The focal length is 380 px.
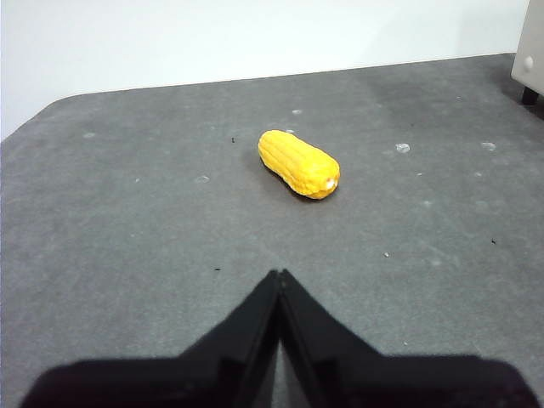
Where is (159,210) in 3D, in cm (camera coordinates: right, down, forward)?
(-11.7, 0.6, 38.0)

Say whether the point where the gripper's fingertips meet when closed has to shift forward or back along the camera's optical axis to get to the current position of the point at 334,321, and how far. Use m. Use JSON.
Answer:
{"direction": "back", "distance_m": 0.030}

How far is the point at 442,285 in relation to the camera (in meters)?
0.272

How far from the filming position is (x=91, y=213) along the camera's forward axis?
38.3 centimetres

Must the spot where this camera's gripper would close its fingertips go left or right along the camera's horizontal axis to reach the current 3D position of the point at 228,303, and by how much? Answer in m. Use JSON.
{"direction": "left", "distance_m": 0.037}

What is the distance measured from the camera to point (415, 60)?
2.424 ft

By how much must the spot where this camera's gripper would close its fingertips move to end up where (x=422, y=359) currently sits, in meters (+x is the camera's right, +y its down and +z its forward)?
(0.020, -0.007, -0.067)

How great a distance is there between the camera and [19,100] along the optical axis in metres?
0.722

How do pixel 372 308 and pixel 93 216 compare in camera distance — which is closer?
pixel 372 308

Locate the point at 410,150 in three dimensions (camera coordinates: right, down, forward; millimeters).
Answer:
(150, -62, 442)

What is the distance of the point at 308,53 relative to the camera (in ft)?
2.356

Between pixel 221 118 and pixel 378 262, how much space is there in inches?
14.29

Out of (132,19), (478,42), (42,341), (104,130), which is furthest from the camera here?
(478,42)

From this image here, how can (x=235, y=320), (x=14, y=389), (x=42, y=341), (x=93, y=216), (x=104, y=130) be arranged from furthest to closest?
1. (x=104, y=130)
2. (x=93, y=216)
3. (x=42, y=341)
4. (x=14, y=389)
5. (x=235, y=320)

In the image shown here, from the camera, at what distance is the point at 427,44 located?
72.4 cm

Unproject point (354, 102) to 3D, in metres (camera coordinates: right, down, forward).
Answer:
(0.115, -0.154, 0.581)

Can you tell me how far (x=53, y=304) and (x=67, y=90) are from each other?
0.566 m

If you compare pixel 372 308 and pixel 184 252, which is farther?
pixel 184 252

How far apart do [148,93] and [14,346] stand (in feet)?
1.738

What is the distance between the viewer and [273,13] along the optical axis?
675 mm

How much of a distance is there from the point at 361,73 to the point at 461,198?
1.353 ft

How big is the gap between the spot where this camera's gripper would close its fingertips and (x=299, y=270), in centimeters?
17.3

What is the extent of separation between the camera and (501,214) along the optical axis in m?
0.330

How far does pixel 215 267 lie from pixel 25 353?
135 mm

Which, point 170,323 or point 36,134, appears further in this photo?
point 36,134

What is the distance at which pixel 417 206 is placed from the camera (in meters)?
0.351

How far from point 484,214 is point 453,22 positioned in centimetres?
52.3
